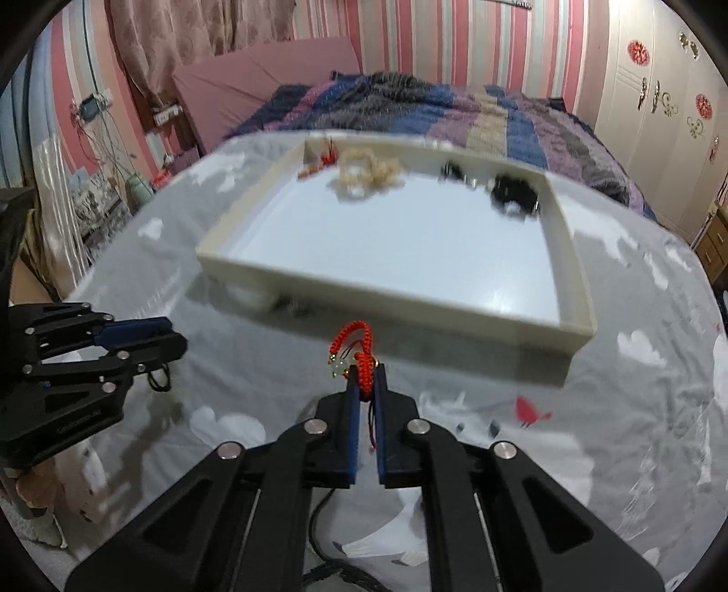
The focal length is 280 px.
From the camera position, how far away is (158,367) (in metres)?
0.129

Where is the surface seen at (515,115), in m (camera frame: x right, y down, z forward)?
(0.868, -1.053, 1.180)

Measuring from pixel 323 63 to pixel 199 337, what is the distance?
2.560m

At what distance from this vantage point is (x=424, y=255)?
0.792 feet

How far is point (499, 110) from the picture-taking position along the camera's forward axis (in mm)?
1193

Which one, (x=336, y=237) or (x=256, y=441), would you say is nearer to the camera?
(x=256, y=441)

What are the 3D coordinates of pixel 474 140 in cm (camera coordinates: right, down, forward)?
(42.9, -62.2, 90.7)

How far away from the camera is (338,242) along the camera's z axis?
25.7cm

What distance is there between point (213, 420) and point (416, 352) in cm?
15.1

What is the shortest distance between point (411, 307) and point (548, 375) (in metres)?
0.115

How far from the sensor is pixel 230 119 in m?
1.248

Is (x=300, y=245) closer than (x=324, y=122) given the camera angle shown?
Yes

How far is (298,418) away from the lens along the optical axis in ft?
0.538

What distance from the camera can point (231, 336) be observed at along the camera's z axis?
20.3cm

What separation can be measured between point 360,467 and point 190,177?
51.0cm

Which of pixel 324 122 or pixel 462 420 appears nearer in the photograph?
pixel 462 420

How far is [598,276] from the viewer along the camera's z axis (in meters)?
0.217
